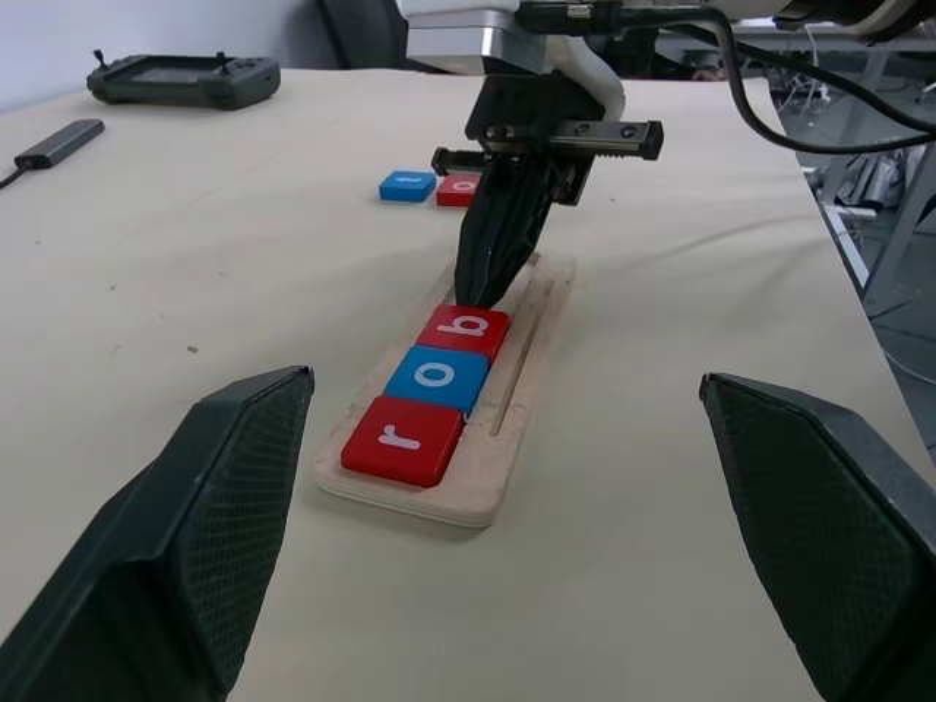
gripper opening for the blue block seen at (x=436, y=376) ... 3.3 cm.
